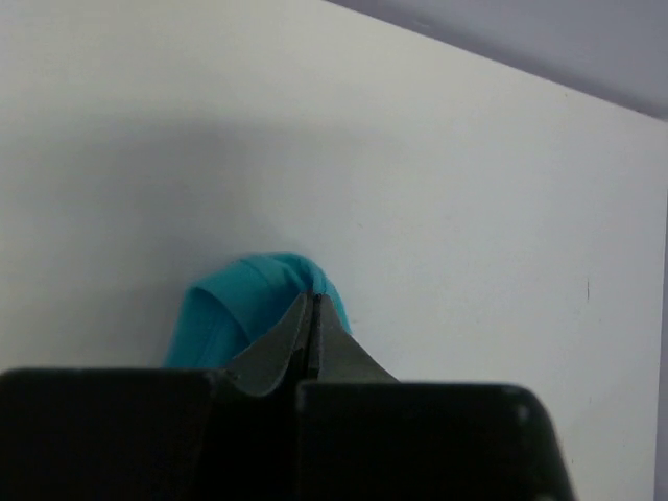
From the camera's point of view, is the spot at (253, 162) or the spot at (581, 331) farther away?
the spot at (581, 331)
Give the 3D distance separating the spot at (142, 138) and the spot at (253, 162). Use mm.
40 mm
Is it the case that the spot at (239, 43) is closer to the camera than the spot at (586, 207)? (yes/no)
yes
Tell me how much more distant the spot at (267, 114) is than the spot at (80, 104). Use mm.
38 mm
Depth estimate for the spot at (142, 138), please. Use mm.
132 mm
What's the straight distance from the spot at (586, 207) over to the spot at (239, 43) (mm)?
328 mm
